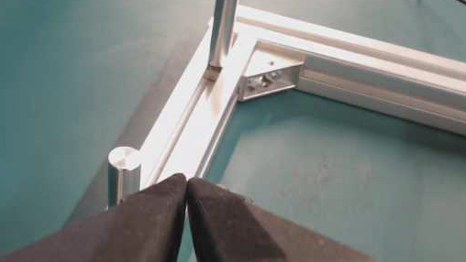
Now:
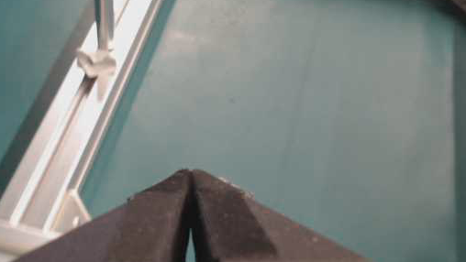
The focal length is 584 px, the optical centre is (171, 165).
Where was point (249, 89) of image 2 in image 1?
out of view
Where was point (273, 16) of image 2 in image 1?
[368, 189]
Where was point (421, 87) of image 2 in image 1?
out of view
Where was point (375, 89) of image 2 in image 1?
out of view
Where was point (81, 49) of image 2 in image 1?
hidden
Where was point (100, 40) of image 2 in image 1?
hidden
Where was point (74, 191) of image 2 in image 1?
out of view
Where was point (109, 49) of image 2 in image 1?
hidden
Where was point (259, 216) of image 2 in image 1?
on the gripper
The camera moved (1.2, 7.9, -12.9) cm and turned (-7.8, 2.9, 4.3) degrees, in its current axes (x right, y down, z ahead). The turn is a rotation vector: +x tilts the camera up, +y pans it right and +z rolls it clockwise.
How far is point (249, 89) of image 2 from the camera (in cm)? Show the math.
Same point in image 1: out of view, so can't triangulate
Estimated depth ≈ 41.1 cm
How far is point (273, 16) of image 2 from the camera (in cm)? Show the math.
Same point in image 1: (368, 189)
Lens distortion: small
Without the rotation = (368, 189) rotated by (7.8, -2.9, -4.3) degrees = (335, 96)
Disparity in y = 96 − 16 = 80 px
Pixels from centre = 96 − 165 = -69 px
Depth = (focal length × move down − pixels from centre × move ahead) ÷ disparity = (584 × 7.9 − (-69) × (-12.9)) ÷ 80 = (4613.6 − 890.1) ÷ 80 = 3723.5 ÷ 80 = 46.5 cm
